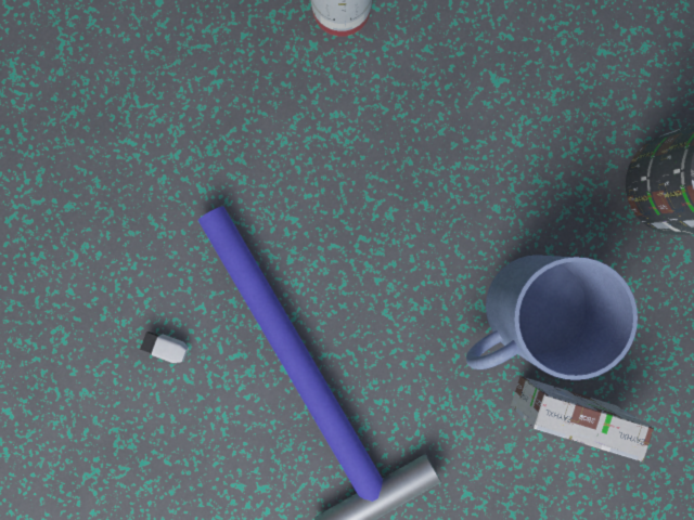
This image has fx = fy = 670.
- Distance of the plug at (164, 347) from the lens (centimeters)? A rough figure will do.
- 57 cm
- What depth would a depth sensor at the camera report for the hammer at (315, 388) (centimeters)? A rough figure will do.
- 56 cm
- How far into the scene is the box at (581, 418), counting from the camera (centimeters)? A rough figure will do.
- 51 cm
- Work out how far the mug at (558, 316) is from the camera's viewpoint. [centimeters] A rough figure will do.
- 58 cm
- Based on this photo, what's the distance between the plug at (164, 347) and the hammer at (315, 388) (centimeters)? A rough figure will do.
- 13 cm
- Tell me how far it is between the mug at (558, 316) and the box at (581, 418). [centimeters] A rough figure will do.
- 10 cm
- What's the distance from my viewpoint to the surface at (484, 148) (centimeters)? A rough figure will do.
- 58 cm
- How far back from the lens is the surface at (639, 393) (centimeters)? A rough figure will do.
- 58 cm
